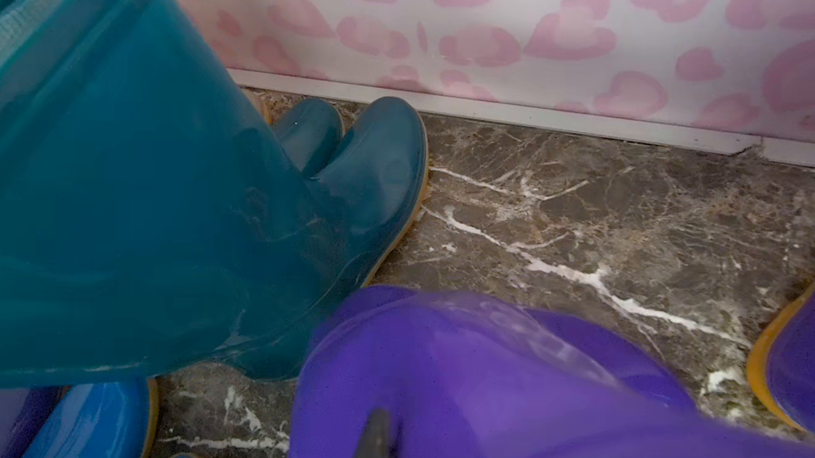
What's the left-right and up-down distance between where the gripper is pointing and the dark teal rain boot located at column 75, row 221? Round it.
Left by 12 cm; up by 2 cm
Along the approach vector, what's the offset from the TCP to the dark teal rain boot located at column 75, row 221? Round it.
6 cm
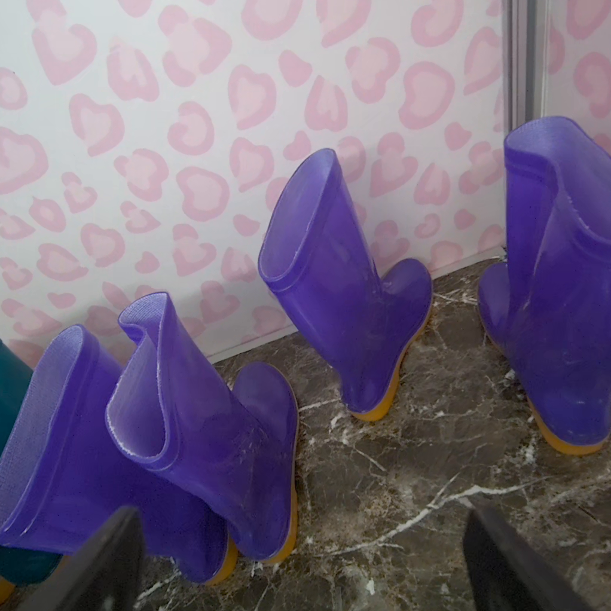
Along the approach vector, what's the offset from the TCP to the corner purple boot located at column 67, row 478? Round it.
13 cm
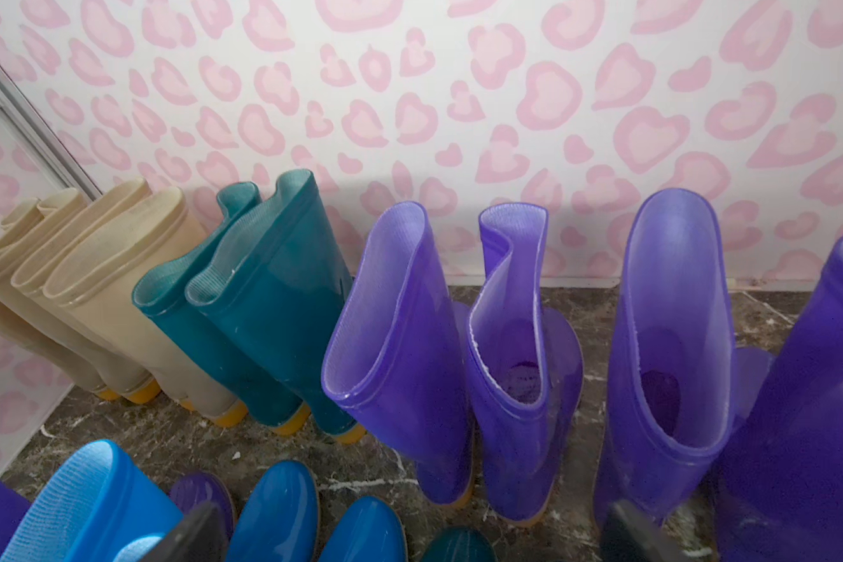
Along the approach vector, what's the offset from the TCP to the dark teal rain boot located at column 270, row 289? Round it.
26 cm
